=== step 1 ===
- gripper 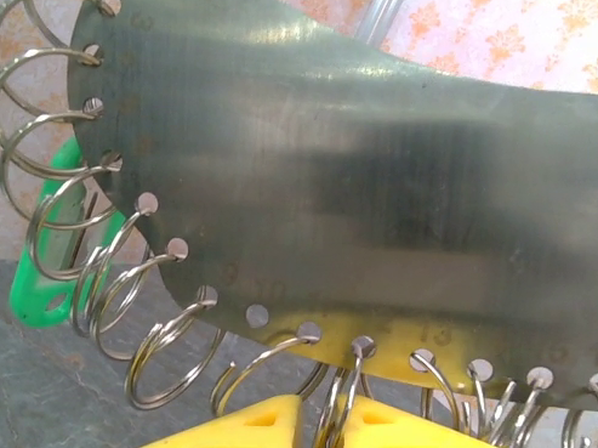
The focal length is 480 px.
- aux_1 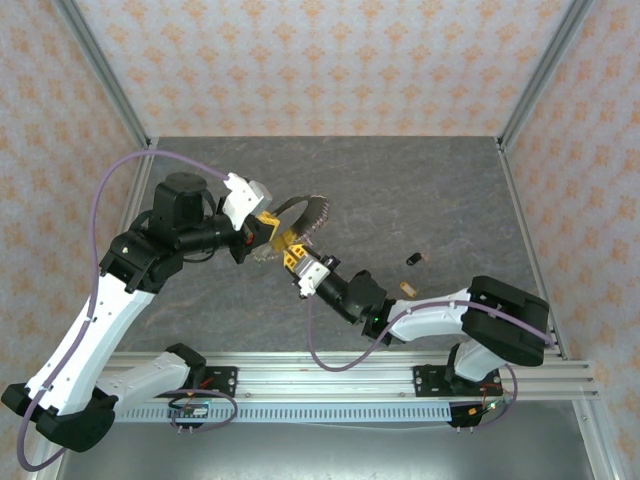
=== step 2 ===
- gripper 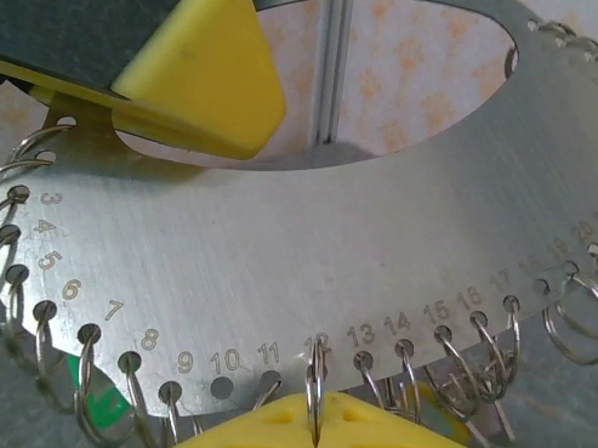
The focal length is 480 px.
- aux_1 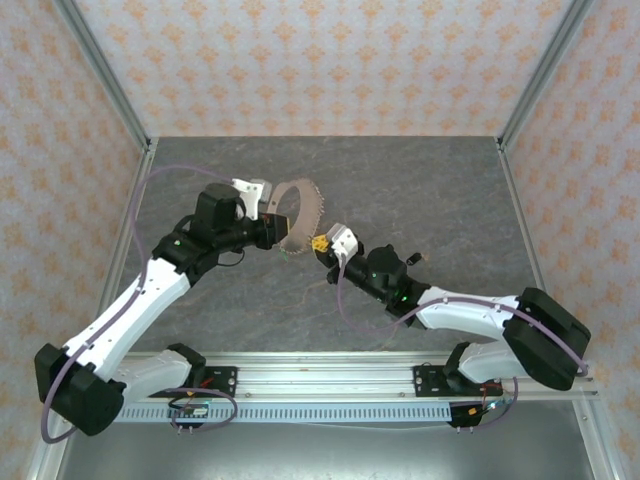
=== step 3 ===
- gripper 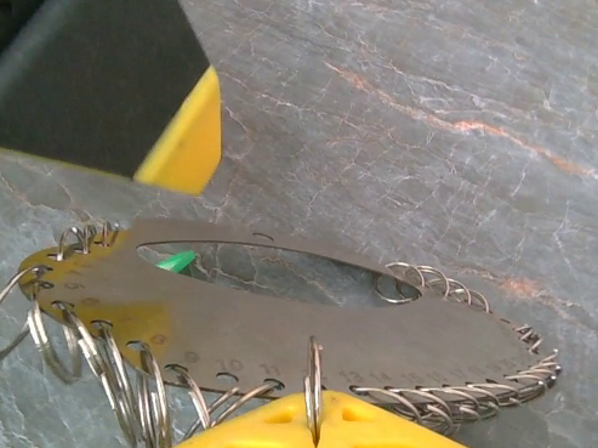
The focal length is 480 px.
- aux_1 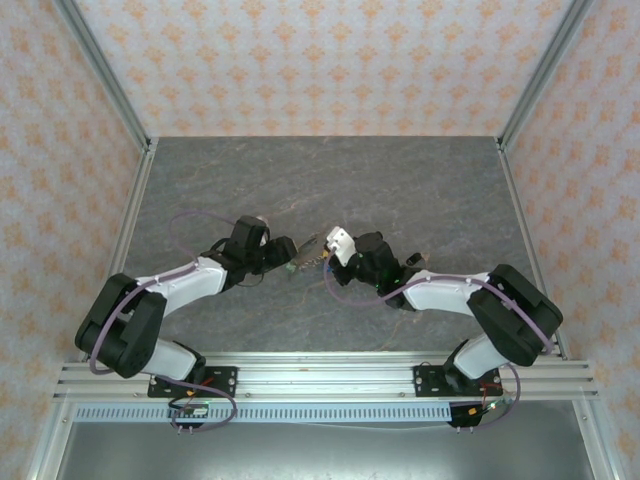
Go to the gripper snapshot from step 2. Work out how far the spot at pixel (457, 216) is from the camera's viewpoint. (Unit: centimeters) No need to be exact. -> 12 cm
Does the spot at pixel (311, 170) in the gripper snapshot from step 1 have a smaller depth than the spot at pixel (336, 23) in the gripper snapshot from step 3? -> Yes
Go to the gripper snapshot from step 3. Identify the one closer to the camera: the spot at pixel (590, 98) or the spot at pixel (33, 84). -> The spot at pixel (33, 84)
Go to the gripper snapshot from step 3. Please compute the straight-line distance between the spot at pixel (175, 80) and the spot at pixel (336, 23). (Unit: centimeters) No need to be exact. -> 26 cm
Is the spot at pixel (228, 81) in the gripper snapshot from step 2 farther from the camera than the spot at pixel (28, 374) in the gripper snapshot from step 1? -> No
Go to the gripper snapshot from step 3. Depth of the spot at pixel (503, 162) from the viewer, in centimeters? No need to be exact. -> 27 cm
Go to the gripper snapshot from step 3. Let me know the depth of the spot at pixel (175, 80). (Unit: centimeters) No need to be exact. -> 12 cm
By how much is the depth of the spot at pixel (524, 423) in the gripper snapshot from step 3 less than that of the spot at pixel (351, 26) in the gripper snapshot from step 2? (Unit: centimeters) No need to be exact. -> 59 cm
